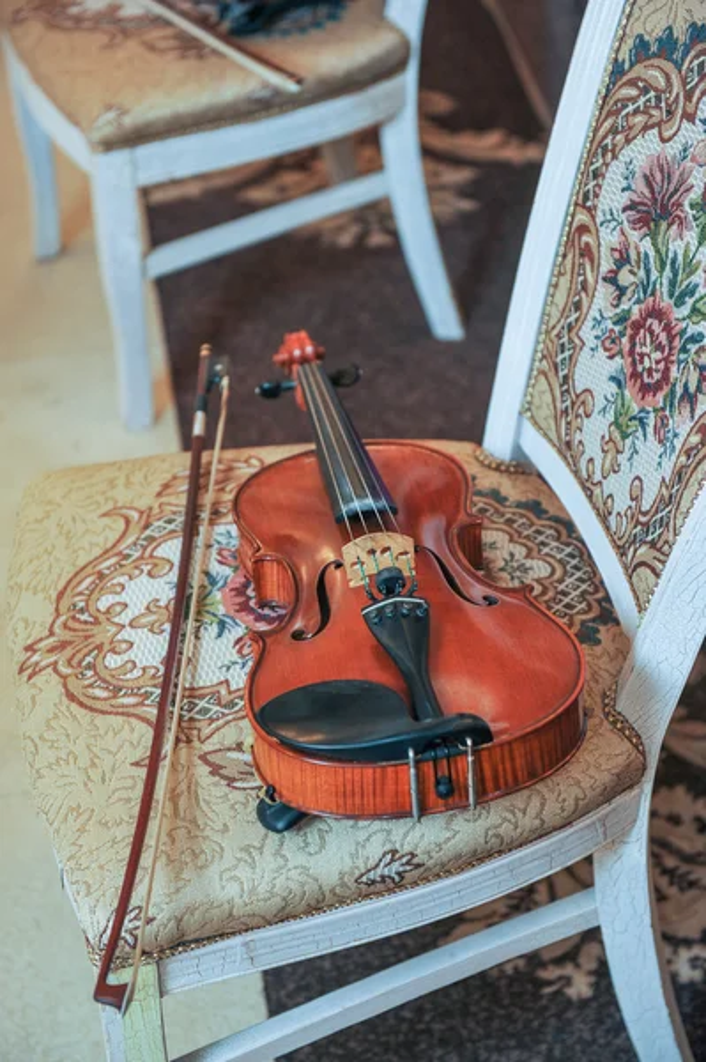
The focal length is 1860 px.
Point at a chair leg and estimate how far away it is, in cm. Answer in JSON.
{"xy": [124, 278], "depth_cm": 200.8}
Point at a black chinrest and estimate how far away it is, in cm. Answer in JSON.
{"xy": [361, 723], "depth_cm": 107.9}
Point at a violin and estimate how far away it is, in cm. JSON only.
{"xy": [390, 632], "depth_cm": 113.2}
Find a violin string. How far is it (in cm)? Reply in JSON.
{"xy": [326, 454], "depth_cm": 127.9}
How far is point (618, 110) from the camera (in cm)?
123.4
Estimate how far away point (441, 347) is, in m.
2.296
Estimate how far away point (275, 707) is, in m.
1.102
